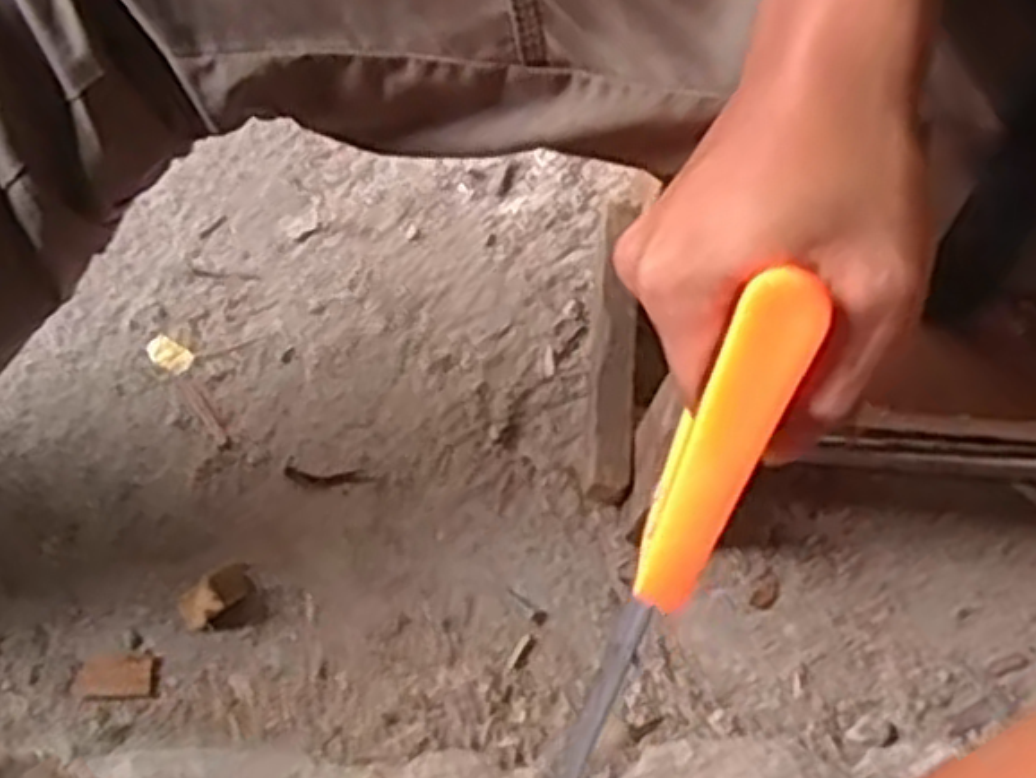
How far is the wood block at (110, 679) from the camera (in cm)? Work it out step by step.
Edges: (74, 677), (158, 677)
True size ~ 4.2 cm
Apparent size = 158 - 74 = 84 px
Focal length ~ 1190 px
Depth = focal length * true size / apparent size = 1190 * 4.2 / 84 = 59.5 cm
